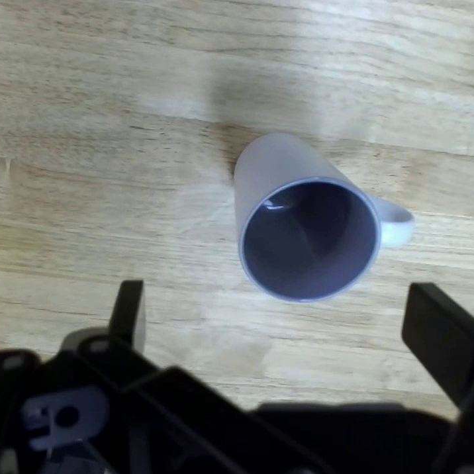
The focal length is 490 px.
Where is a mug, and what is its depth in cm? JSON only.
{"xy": [314, 226], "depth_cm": 37.2}
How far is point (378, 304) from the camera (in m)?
0.461
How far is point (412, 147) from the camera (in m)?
0.391
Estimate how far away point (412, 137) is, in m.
0.387
